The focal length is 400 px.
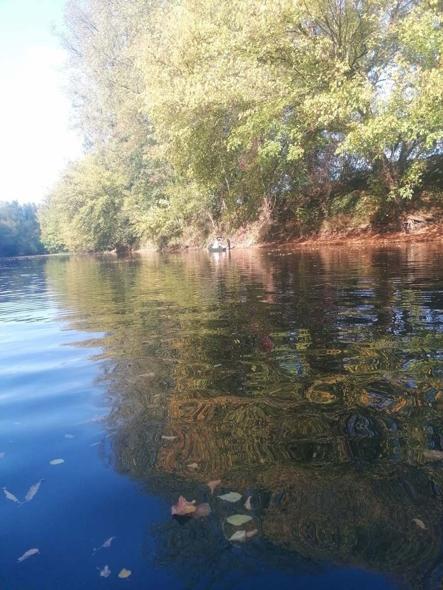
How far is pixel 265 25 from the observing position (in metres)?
16.1

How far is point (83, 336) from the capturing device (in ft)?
20.4

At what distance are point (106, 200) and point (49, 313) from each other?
42.4 m

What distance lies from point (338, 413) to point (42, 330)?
18.4 ft

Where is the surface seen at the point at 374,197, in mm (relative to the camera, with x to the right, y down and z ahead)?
(9732, -6190, 25438)

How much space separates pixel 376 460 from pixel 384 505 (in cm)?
37

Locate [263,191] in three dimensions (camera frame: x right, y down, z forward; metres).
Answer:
(2.85, -7.01, 27.03)

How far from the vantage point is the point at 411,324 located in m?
5.33

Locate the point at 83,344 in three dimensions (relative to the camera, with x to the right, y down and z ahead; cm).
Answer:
(-196, 71, 568)

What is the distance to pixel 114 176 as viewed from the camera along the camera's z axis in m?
45.9

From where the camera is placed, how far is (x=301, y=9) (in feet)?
52.2

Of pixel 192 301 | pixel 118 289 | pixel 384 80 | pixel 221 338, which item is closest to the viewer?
pixel 221 338

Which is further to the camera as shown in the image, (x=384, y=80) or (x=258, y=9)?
(x=384, y=80)

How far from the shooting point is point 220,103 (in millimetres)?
18906

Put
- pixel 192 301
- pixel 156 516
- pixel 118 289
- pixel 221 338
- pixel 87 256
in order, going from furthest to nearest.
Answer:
pixel 87 256 > pixel 118 289 > pixel 192 301 > pixel 221 338 > pixel 156 516

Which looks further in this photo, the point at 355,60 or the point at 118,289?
the point at 355,60

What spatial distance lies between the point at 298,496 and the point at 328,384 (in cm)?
155

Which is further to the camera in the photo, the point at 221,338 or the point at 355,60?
the point at 355,60

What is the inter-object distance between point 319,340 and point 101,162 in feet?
160

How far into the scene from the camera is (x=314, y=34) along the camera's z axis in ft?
59.4

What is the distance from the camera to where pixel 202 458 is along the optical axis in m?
2.59

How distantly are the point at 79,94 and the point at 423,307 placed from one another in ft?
157

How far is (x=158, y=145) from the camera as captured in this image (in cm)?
3509
